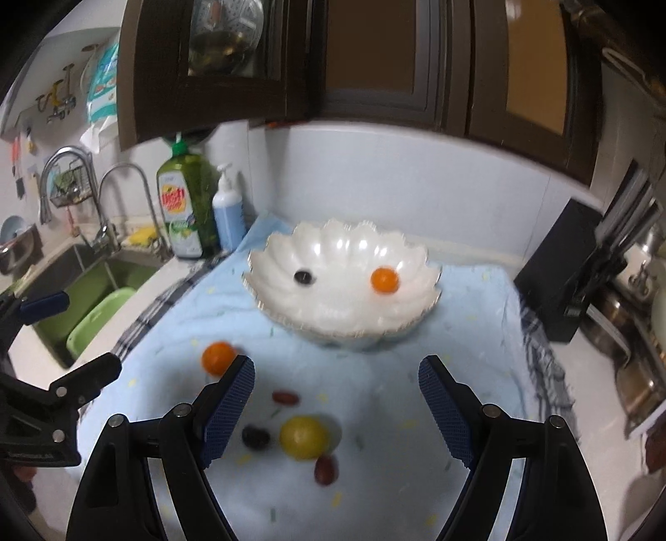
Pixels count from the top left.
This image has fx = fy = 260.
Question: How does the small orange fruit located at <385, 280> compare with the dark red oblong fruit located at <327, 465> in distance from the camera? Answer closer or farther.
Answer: farther

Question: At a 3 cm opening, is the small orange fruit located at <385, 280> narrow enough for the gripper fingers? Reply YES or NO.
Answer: NO

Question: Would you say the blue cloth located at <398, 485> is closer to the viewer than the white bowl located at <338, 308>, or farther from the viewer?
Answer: closer

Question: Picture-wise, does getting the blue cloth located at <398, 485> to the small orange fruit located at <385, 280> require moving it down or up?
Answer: up

